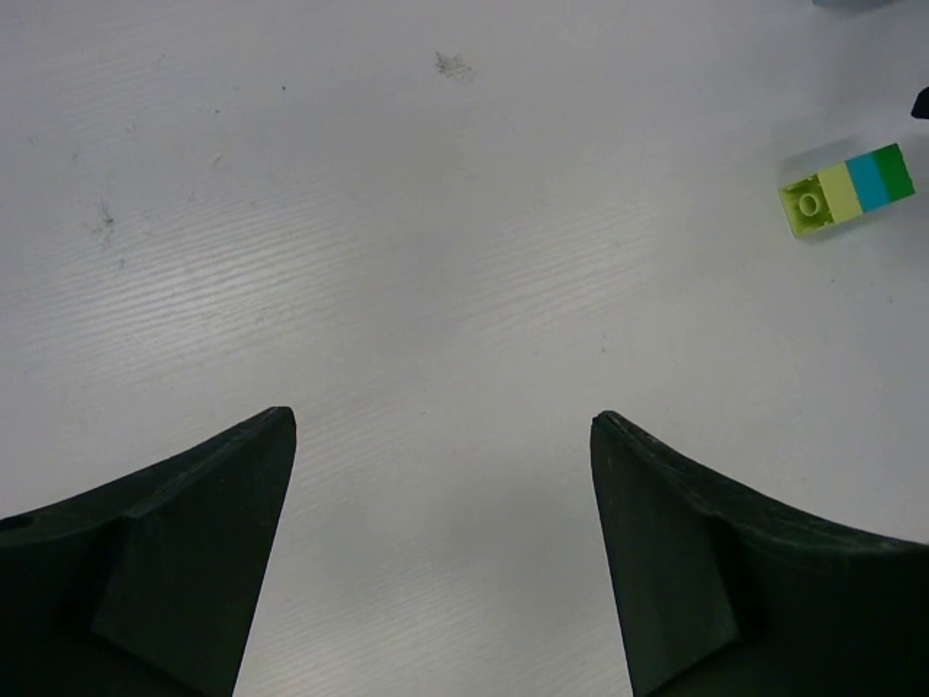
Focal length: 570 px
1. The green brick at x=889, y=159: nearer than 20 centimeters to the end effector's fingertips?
nope
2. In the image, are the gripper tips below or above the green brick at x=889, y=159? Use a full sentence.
The gripper tips appear below the green brick at x=889, y=159 in the image.
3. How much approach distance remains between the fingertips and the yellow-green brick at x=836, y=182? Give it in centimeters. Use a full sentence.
The approach depth from the fingertips to the yellow-green brick at x=836, y=182 is about 19.3 centimeters.
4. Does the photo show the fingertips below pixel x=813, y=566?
Nope.
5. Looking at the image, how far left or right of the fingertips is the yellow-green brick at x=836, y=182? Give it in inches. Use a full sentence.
The side offset from the fingertips to the yellow-green brick at x=836, y=182 works out to 8.5 inches right.
